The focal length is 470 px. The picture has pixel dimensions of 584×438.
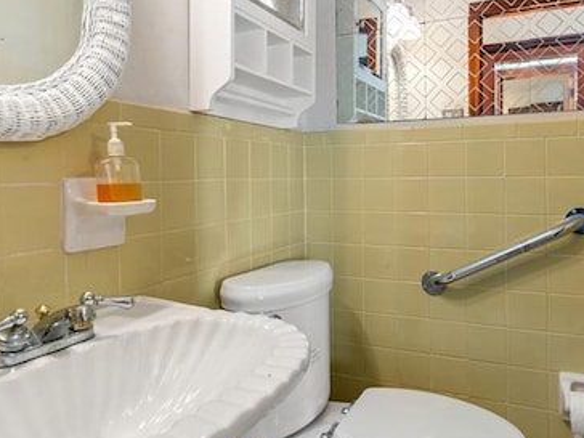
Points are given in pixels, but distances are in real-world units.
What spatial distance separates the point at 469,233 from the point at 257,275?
0.61 meters

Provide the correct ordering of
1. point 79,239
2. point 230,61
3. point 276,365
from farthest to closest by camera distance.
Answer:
point 230,61 → point 79,239 → point 276,365

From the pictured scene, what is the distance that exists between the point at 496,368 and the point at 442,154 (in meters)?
0.62

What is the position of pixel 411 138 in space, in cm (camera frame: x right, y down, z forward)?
(36, -24, 137)

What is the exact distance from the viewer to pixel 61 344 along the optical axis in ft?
2.31

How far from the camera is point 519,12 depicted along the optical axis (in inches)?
48.5

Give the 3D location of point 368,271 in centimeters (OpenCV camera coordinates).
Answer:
(24, 16, 147)

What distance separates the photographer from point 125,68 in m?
0.90

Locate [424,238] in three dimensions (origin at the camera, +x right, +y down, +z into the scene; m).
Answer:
(0.40, 0.05, 1.38)

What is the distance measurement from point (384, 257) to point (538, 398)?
1.84ft

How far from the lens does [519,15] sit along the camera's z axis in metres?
1.23

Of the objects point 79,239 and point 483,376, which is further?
point 483,376

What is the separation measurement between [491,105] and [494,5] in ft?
0.95

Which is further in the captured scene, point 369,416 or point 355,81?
point 355,81

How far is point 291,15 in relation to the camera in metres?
1.23

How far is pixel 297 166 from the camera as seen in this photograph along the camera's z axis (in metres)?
1.49

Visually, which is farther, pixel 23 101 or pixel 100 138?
pixel 100 138

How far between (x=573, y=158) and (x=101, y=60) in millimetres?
1139

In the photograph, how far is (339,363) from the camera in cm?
154

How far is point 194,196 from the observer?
106 centimetres

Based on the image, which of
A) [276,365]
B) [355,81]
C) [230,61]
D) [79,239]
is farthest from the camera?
[355,81]

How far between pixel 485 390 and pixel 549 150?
0.70m

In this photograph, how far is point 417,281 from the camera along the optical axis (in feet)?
4.60
